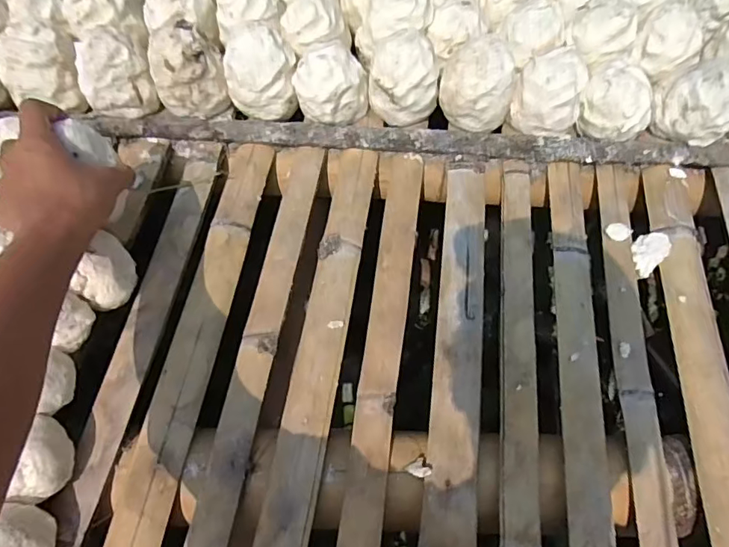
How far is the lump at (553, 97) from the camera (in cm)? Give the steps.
Edge pixels: (559, 47), (559, 136)
Physical span ≈ 10.2 cm
Apparent span = 136 - 47 = 89 px
Focal length ≈ 490 px
Depth = focal length × physical span / apparent span = 490 × 10.2 / 89 = 56.2 cm
